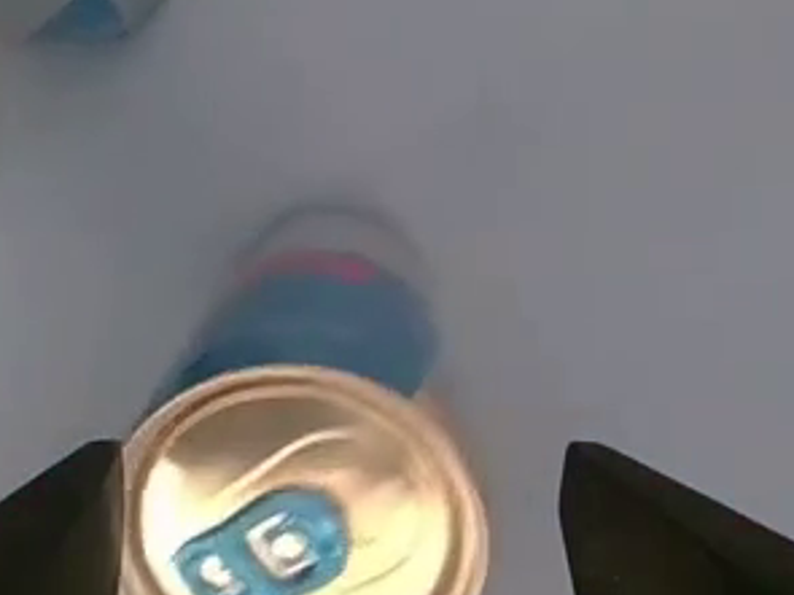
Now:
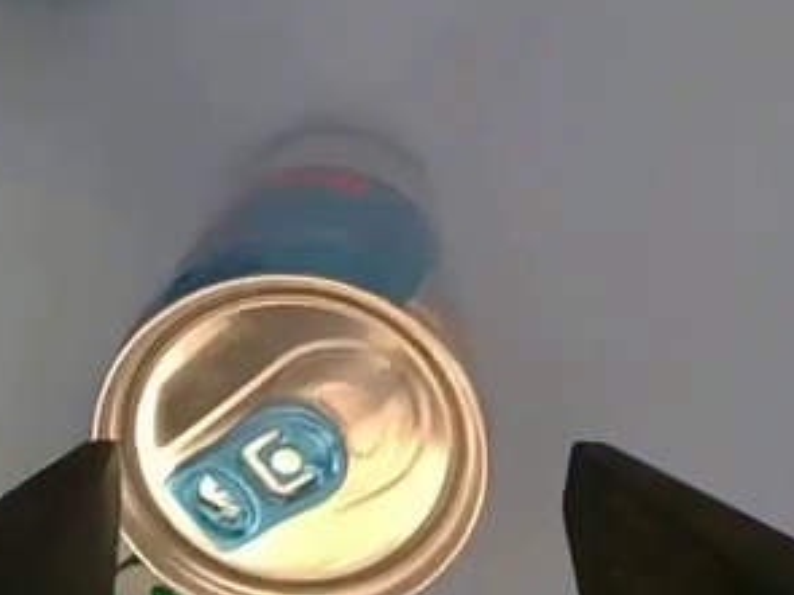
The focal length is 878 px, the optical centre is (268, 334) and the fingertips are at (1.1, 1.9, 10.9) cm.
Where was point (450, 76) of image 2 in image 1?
[450, 165]
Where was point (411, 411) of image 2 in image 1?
[412, 500]
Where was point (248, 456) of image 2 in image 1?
[252, 540]
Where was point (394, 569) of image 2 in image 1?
out of view
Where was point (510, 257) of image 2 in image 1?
[507, 343]
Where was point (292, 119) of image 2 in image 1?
[295, 197]
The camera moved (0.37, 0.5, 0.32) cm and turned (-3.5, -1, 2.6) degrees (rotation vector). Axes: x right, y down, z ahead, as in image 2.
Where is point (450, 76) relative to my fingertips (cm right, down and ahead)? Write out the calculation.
In image 1: (450, 165)
Lens distortion: small
Corrected for the turn = (450, 165) rotated by (3.5, 1, -2.6) degrees = (459, 99)
Disparity in y = 99 − 76 = 23 px
Pixels from centre = 99 − 334 = -235 px
Depth = (focal length × move down − pixels from centre × move ahead) ÷ disparity = (878 × 0.5 − (-235) × 0.32) ÷ 23 = (439 − (-75.2)) ÷ 23 = 514.2 ÷ 23 = 22.4 cm
Right of the camera = (x − centre x) × depth ÷ focal length = (450 − 268) × 22.4 ÷ 878 = 4.6 cm
Down from the camera = (y − centre y) × depth ÷ focal length = (76 − 334) × 22.4 ÷ 878 = -6.6 cm
Offset = (right, down, depth) − fingertips = (4.6, -6.6, 22.4) − (1.1, 1.9, 10.9) = (3.5, -8.5, 11.5) cm
If I closed now, would that point be between the fingertips? no
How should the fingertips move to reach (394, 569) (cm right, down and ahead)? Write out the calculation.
In image 1: out of view, so can't triangulate
Depth by eye ≈ 11.9 cm
Right of the camera = (x − centre x) × depth ÷ focal length = (394 − 268) × 11.9 ÷ 878 = 1.7 cm
Down from the camera = (y − centre y) × depth ÷ focal length = (569 − 334) × 11.9 ÷ 878 = 3.2 cm
Offset = (right, down, depth) − fingertips = (1.7, 3.2, 11.9) − (1.1, 1.9, 10.9) = (0.6, 1.3, 1.0) cm
If I closed now, would that point be between the fingertips? maybe
